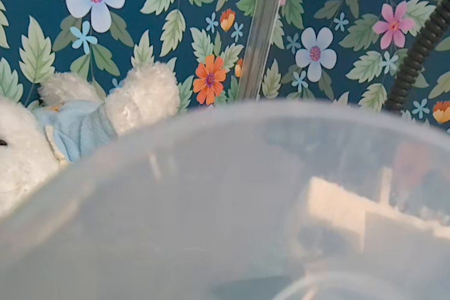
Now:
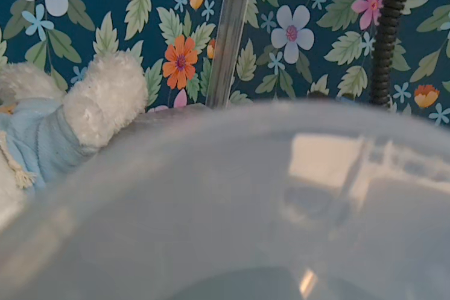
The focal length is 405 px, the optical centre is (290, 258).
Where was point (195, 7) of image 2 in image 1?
[225, 29]
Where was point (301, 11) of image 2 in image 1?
[325, 32]
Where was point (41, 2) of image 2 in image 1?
[87, 19]
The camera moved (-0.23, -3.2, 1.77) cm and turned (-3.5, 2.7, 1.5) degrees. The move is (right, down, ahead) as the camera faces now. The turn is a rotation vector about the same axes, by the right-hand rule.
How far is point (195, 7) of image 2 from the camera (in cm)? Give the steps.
Same point in image 1: (225, 29)
Lens distortion: small, but non-square pixels can throw off triangulation
Estimated depth ≈ 68.0 cm
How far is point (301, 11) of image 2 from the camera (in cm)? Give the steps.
Same point in image 1: (325, 32)
Lens distortion: small, but non-square pixels can throw off triangulation
Estimated depth ≈ 69.2 cm
